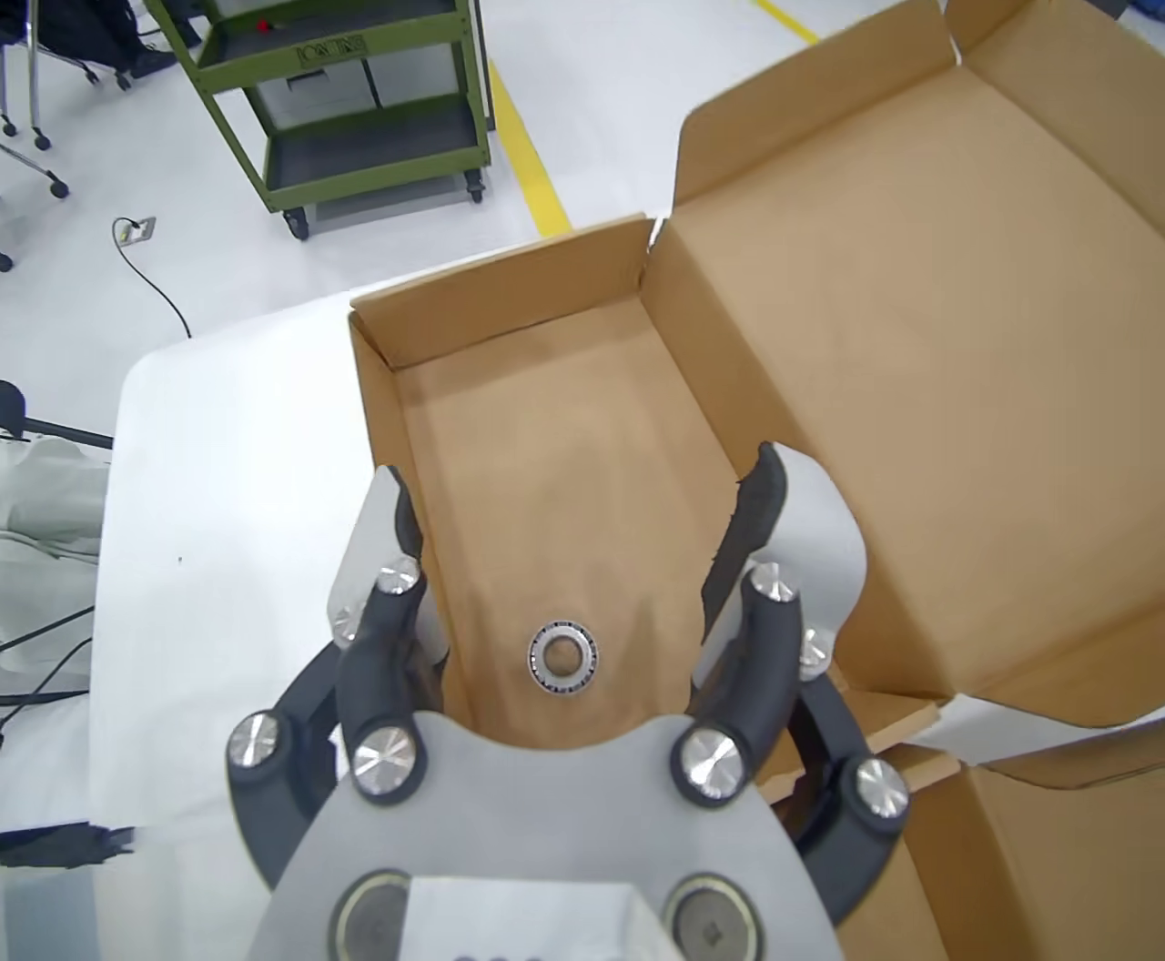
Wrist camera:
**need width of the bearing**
3.7 centimetres

